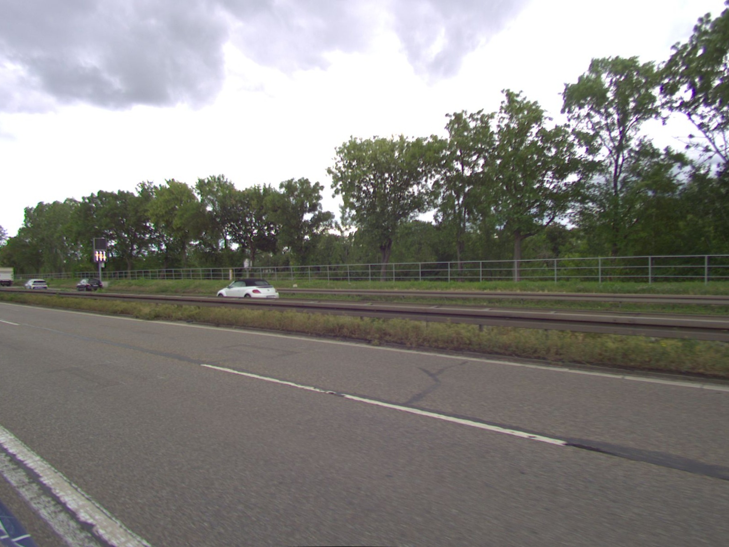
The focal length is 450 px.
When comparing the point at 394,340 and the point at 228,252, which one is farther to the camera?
the point at 228,252

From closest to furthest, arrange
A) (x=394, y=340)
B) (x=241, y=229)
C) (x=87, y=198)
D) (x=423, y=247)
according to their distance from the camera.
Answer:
(x=394, y=340) → (x=423, y=247) → (x=241, y=229) → (x=87, y=198)

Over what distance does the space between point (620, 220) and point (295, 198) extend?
2458 centimetres

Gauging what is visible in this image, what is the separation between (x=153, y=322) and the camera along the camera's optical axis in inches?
615

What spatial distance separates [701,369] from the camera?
6685 mm

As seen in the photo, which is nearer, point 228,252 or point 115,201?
point 228,252

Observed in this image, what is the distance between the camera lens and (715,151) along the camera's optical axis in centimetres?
2312

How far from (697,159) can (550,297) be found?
13.5 meters

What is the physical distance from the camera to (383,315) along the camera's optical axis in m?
11.0

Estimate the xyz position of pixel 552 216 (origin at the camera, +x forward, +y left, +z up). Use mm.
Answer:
(28039, -11328, 3373)

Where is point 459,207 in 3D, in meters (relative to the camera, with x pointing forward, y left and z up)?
(30.82, -6.37, 4.29)

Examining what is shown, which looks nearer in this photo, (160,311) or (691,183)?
(160,311)

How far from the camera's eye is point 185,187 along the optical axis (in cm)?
5685

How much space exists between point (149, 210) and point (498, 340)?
57688 millimetres

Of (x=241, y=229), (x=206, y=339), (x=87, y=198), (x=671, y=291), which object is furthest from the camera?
(x=87, y=198)

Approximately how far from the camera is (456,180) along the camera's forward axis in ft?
101

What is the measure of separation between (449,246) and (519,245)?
5180 mm

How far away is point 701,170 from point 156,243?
61602 millimetres

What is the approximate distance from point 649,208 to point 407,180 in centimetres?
1514

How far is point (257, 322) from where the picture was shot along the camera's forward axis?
13.2m

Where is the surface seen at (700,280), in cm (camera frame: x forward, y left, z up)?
(2256, -1610, -33)

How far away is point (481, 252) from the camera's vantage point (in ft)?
114

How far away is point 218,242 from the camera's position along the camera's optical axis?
49736 millimetres
